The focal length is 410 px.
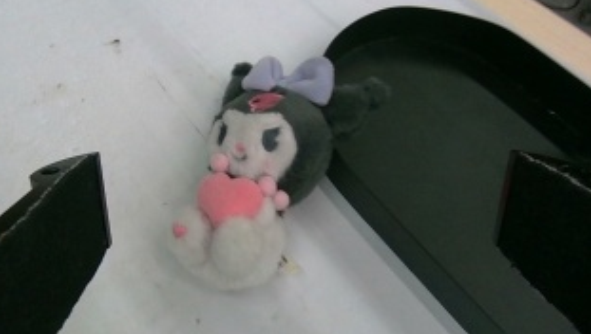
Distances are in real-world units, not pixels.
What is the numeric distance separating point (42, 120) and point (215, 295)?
15.1 centimetres

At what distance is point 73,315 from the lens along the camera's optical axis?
0.194 meters

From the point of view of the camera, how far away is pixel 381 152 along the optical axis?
0.257 m

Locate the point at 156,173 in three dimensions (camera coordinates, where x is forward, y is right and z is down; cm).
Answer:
(23.4, -8.1, 0.4)

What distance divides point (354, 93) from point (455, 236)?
0.321 ft

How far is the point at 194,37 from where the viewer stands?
28.3 centimetres

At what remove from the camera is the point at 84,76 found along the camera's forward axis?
257 mm

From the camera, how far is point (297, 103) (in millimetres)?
202

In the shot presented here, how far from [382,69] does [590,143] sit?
13.2 centimetres

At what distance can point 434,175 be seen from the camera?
0.255 meters

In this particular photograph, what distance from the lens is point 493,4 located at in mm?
344

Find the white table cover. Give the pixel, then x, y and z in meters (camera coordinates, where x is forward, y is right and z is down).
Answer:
[42,48], at (0.264, -0.173, -0.081)

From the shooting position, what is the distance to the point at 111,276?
8.08 inches

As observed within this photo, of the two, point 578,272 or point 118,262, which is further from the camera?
point 118,262

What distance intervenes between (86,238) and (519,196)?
0.285 feet

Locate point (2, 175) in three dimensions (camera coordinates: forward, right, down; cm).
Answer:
(22.1, -16.7, 0.5)

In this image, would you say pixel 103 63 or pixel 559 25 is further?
pixel 559 25

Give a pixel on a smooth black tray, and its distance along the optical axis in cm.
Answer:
(462,171), 25.9 cm

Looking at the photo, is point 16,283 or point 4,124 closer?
point 16,283
